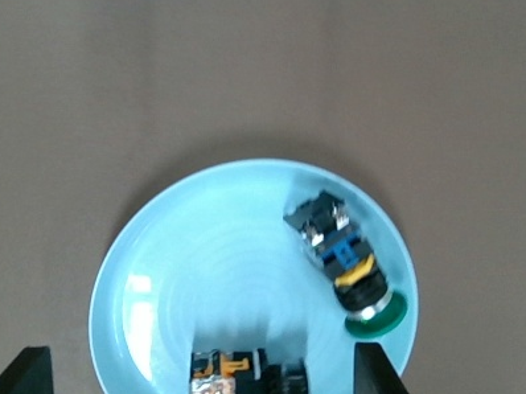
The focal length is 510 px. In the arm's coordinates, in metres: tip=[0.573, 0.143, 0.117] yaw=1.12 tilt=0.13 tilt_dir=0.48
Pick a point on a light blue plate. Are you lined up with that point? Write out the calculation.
Light blue plate: at (209, 270)
Where the gripper would land: (196, 237)
Gap right in the picture ≈ 0.006 m
Gap up in the picture ≈ -0.020 m
Picture right, in the arm's axes = (cos(yaw), sin(yaw)) = (cos(1.12), sin(1.12)) = (0.436, 0.900)
Picture up, in the arm's axes = (-sin(yaw), cos(yaw)) = (-0.900, 0.436)
Move = gap right × picture right + gap up × picture up = 0.006 × (0.436, 0.900) + (-0.020) × (-0.900, 0.436) = (0.021, -0.003) m
Target = tip + move = (0.573, 0.143) + (0.021, -0.003) = (0.594, 0.140) m
Distance to move = √(0.021² + (-0.003)²) = 0.021 m
Lined up (within 0.02 m)? 0.021 ≥ 0.02, so no
